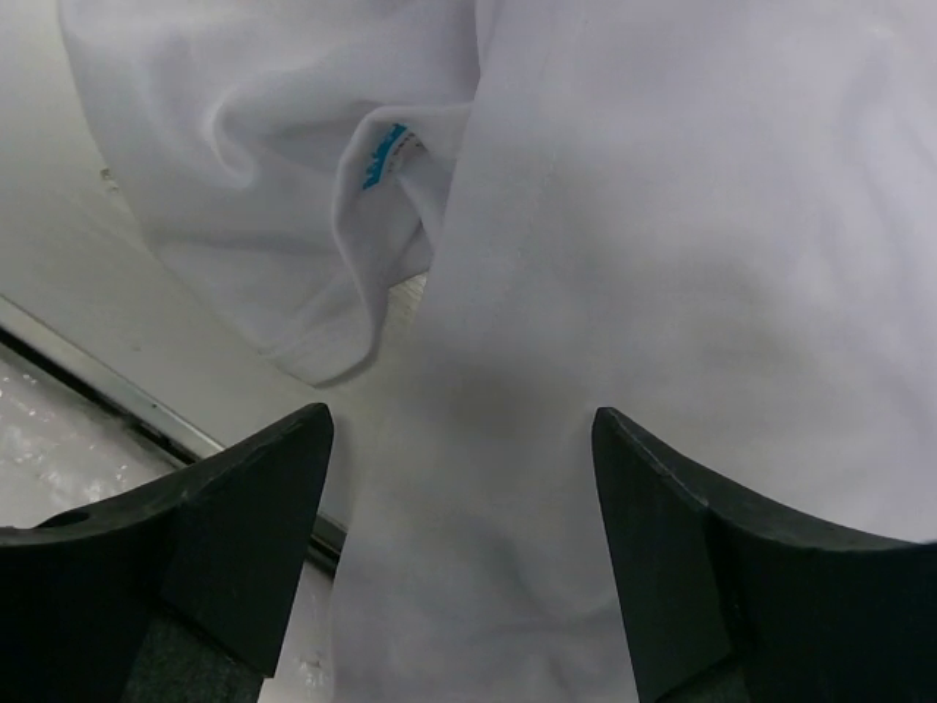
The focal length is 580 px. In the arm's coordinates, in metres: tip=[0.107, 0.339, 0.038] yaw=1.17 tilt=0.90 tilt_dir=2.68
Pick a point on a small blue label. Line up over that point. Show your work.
Small blue label: pixel (382, 160)
Spot straight below the gripper: (456, 413)
Offset right in the image ~ -0.021 m
Offset up in the image ~ 0.070 m
Image right, in the arm's axes = (cos(yaw), sin(yaw)) = (cos(1.17), sin(1.17)) = (0.390, 0.921)
Image up, in the arm's axes = (-sin(yaw), cos(yaw)) = (-0.921, 0.390)
Move = offset right * image right + offset up * image up = -0.021 * (0.390, 0.921) + 0.070 * (-0.921, 0.390) = (-0.073, 0.008) m
Goal = tip + move = (0.107, 0.339) + (-0.073, 0.008) = (0.034, 0.347) m
Distance to move = sqrt((-0.073)**2 + 0.008**2) = 0.073 m
Lined up already (within 0.02 m)? 0.073 >= 0.02, so no
